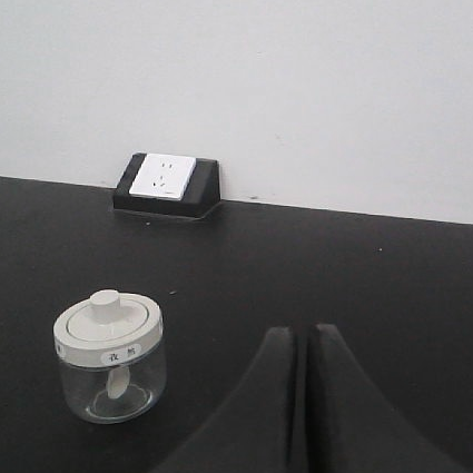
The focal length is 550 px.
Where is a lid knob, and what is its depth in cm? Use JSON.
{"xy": [107, 299], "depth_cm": 42.5}
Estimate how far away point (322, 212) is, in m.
0.868
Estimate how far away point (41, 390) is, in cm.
47.8
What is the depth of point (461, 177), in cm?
81.9
